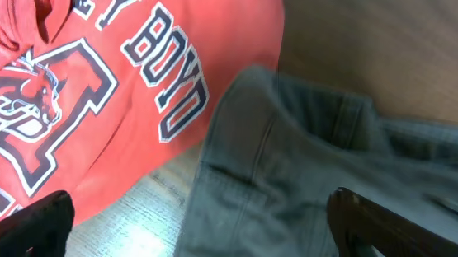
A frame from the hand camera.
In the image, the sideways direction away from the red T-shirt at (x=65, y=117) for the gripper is right.
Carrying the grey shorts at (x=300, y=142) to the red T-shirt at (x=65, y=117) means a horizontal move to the left in the frame.
